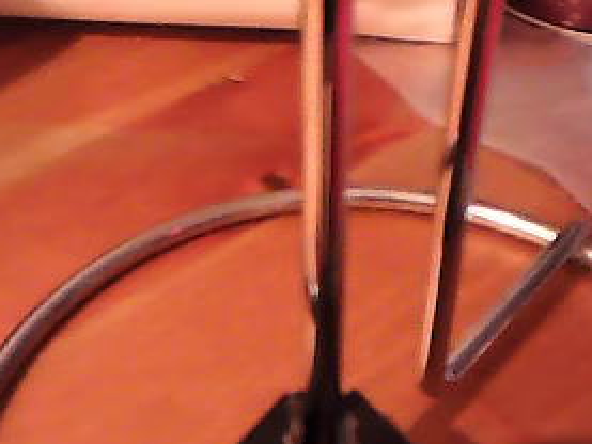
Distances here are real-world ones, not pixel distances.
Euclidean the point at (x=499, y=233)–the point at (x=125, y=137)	8.6cm.
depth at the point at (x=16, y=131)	22.1cm.
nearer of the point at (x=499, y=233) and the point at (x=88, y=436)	The point at (x=88, y=436).
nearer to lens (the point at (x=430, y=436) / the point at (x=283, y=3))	The point at (x=430, y=436).
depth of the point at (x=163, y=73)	23.9cm.
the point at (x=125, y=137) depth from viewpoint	22.0cm.
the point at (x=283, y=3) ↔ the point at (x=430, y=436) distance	11.5cm.
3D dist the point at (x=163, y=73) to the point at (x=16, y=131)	3.9cm.
